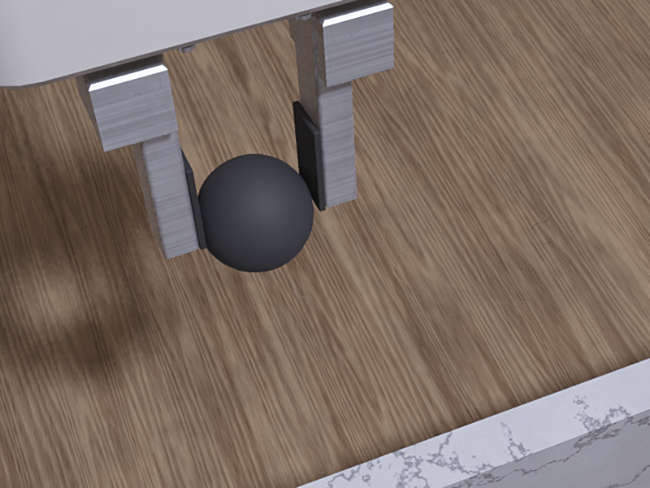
how much behind the ball at x=255, y=212 is the spot at pixel x=322, y=245
I need it in cm. No need to be exact. 35
how much behind the spot at pixel x=111, y=50 is the spot at pixel x=349, y=150
I need it in cm. No need to be exact. 7
how much behind the spot at pixel x=174, y=126 is the spot at pixel x=629, y=444
I need it in cm. No need to be exact. 15
